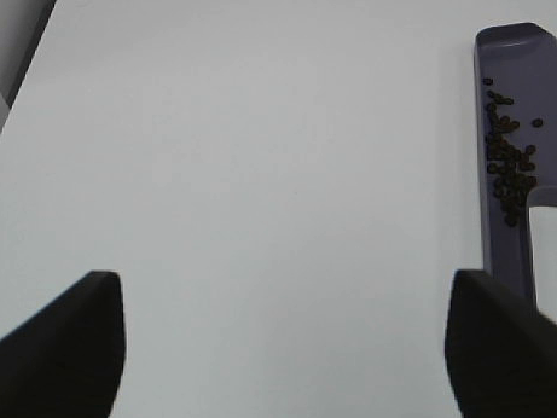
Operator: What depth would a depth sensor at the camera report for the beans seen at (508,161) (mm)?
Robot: 472
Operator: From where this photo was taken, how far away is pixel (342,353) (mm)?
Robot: 393
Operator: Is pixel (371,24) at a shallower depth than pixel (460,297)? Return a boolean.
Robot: false
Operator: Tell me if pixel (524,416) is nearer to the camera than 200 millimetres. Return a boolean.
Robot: true
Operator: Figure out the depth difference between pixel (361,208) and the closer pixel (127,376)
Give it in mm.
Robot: 64
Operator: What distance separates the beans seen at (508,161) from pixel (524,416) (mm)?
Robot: 412
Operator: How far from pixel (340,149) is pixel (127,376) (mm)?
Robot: 237
